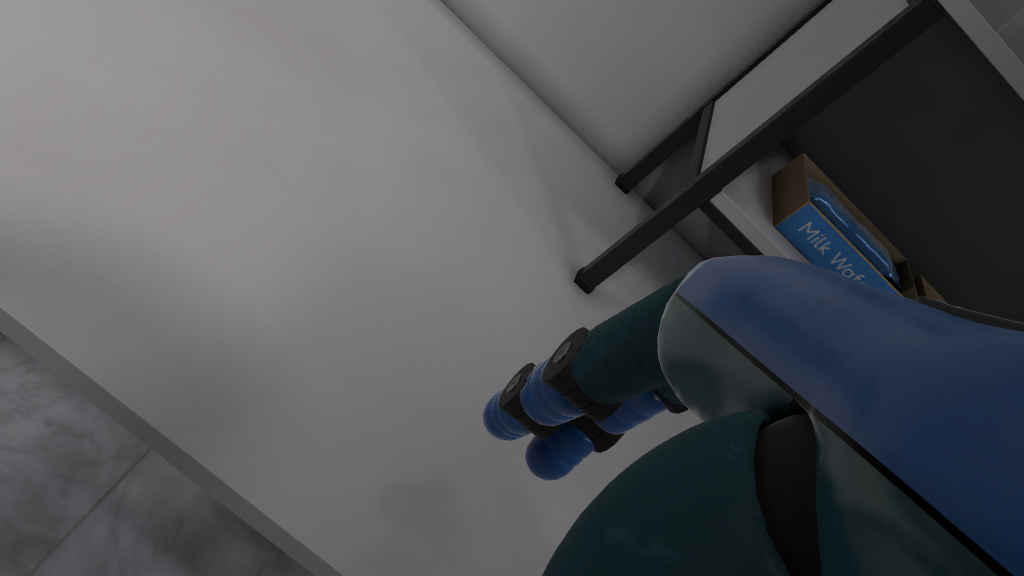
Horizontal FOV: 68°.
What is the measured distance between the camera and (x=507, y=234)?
0.835 meters

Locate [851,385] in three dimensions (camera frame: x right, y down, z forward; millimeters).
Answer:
(35, 10, 78)

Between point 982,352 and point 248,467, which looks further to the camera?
point 248,467

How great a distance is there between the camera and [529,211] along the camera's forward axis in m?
0.892

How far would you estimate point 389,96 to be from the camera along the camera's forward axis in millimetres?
834

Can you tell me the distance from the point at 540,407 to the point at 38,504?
1102 mm

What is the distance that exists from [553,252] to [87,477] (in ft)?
2.481

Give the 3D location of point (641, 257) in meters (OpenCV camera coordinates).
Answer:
(0.171, -0.040, 1.013)

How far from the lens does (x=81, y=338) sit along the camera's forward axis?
46.5cm

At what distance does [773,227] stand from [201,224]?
1.833ft

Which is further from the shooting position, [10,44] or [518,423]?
[10,44]

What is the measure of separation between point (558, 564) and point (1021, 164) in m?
1.081

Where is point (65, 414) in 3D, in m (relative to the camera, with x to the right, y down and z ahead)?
(-0.654, 0.185, 1.121)

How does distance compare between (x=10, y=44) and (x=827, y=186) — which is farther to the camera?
(x=827, y=186)

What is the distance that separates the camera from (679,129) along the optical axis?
1.017 meters

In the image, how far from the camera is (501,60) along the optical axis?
107.2 centimetres

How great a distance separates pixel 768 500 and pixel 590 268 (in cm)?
77.8

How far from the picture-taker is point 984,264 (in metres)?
1.031

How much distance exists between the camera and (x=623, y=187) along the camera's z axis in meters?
1.083

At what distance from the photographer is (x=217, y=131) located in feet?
2.088

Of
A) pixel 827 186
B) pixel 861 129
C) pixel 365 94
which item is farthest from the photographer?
pixel 861 129

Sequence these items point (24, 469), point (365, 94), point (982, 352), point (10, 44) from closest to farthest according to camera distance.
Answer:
point (982, 352) → point (10, 44) → point (365, 94) → point (24, 469)

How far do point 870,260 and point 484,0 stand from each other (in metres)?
0.594
